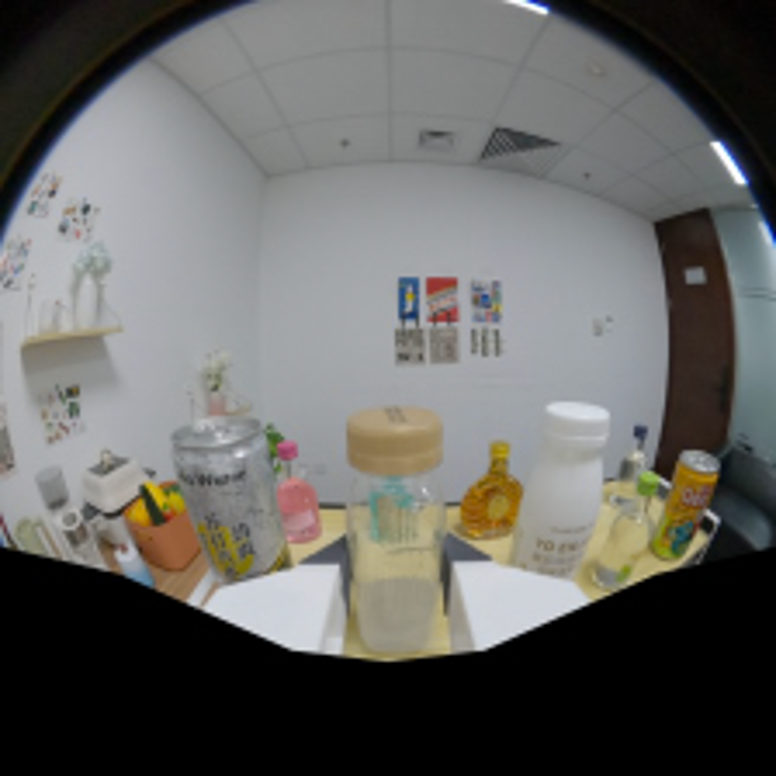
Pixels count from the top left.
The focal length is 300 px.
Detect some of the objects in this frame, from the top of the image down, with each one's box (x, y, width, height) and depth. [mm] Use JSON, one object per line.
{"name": "white plastic bottle", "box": [513, 402, 97, 177], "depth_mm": 131}
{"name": "silver beverage can", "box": [173, 416, 118, 166], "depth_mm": 120}
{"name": "clear bottle with blue cap", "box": [610, 426, 38, 80], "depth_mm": 241}
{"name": "pink bottle", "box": [277, 440, 45, 104], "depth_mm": 250}
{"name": "amber glass bottle", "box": [461, 440, 62, 100], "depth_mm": 248}
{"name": "orange basket", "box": [125, 502, 76, 70], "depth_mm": 486}
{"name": "white tissue box", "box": [447, 561, 142, 94], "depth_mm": 64}
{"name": "white tissue box", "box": [204, 565, 142, 90], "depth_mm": 65}

